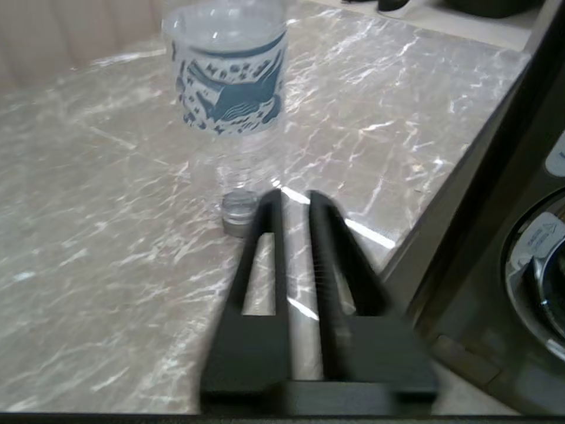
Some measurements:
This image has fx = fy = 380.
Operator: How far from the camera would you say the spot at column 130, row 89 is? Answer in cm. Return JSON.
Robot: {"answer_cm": 53.4}
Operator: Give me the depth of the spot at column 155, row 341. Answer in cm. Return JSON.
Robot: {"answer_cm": 25.0}
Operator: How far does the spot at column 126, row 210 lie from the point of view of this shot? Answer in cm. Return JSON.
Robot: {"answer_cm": 34.7}
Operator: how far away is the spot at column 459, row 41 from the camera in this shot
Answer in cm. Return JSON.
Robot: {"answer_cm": 62.6}
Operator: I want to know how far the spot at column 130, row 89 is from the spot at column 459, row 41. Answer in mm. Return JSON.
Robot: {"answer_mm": 518}
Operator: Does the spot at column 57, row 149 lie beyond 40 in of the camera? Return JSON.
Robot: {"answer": false}
